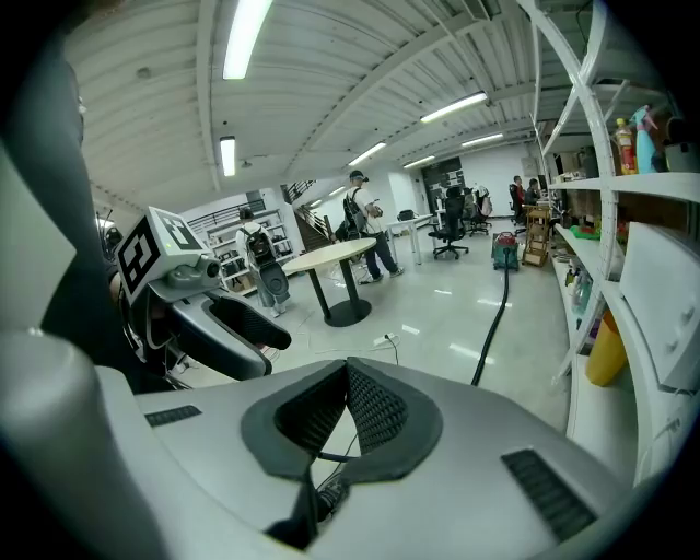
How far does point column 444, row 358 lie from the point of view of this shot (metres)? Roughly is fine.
1.0
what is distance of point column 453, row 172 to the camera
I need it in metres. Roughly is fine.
5.1
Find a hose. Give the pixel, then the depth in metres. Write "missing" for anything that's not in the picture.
column 493, row 327, 1.1 meters
